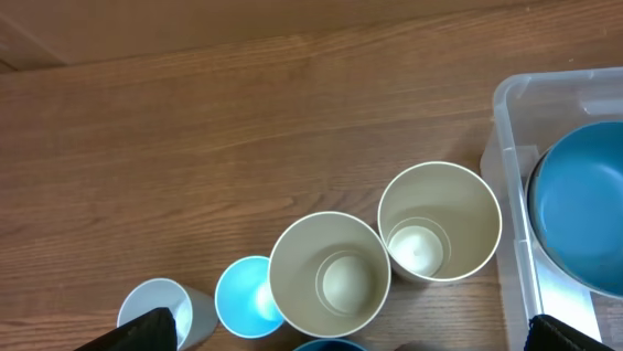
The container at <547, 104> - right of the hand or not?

Yes

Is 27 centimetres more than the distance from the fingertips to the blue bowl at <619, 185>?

No

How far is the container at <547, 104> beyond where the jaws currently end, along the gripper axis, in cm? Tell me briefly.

Approx. 29.1 centimetres.

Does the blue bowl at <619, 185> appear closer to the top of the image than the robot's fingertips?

Yes.

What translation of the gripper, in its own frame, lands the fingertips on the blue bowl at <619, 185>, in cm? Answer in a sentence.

You'd move 28.8 centimetres to the right, 8.4 centimetres down and 28.3 centimetres forward.

